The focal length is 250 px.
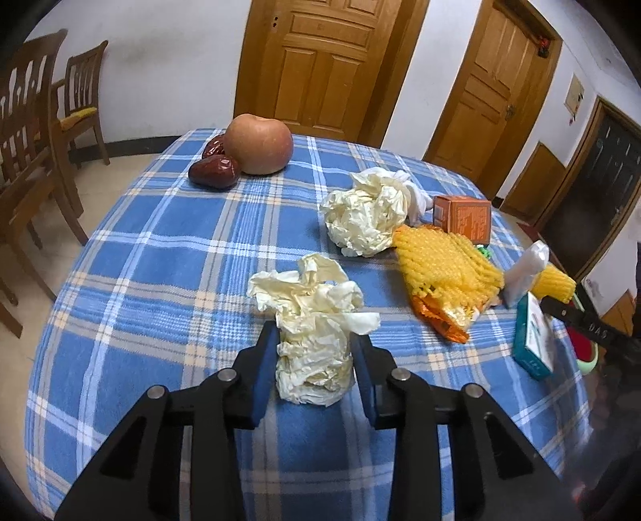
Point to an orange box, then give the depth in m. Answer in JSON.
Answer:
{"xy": [463, 215], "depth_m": 0.196}

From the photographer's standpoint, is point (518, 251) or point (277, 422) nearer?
point (277, 422)

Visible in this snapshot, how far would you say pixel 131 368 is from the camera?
0.099m

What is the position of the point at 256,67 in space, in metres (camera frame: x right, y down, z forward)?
(-0.385, -1.237, 1.139)

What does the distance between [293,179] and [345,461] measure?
0.831ft

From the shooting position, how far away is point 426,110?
1.290m

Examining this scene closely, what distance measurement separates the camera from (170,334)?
0.397ft

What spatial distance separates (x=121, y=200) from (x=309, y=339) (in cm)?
23.0

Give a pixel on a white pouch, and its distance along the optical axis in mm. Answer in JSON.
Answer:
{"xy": [525, 273], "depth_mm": 171}

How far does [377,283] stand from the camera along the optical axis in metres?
0.181

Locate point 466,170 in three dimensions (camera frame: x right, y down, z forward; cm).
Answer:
(139.6, -88.4, 188.4)

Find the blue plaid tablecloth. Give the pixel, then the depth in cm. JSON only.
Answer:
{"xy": [160, 257], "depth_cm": 15.4}

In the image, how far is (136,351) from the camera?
4.20 inches

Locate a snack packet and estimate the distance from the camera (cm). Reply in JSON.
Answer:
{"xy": [445, 265], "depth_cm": 15.8}

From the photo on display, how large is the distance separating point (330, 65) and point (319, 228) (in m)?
1.632

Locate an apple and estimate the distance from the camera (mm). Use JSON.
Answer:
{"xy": [259, 144], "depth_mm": 214}

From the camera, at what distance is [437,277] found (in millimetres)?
149

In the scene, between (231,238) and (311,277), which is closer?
(311,277)

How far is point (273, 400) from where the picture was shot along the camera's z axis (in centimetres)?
11.1

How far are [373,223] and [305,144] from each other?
0.768ft

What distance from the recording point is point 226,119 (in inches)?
49.46

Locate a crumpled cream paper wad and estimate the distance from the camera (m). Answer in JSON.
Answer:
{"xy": [315, 321], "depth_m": 0.103}

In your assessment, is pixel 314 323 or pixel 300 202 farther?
pixel 300 202
